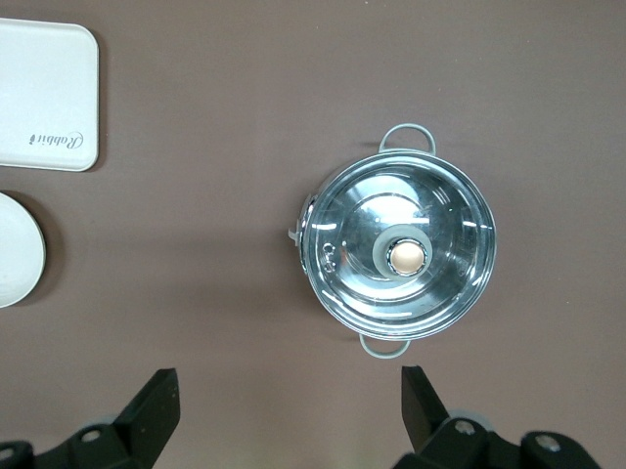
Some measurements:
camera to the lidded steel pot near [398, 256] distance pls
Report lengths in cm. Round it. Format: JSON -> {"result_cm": 43}
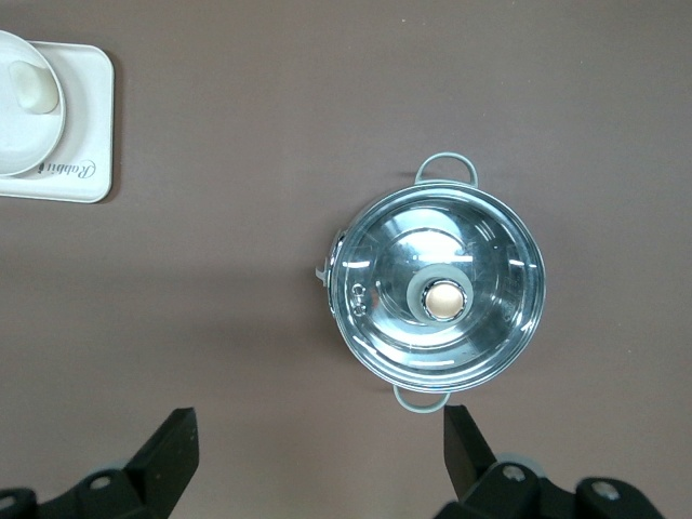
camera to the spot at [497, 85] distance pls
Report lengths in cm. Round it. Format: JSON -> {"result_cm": 57}
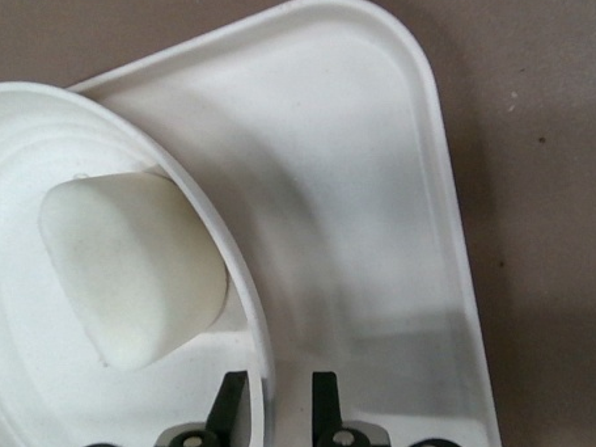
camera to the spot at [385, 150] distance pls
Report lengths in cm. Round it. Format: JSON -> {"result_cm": 15}
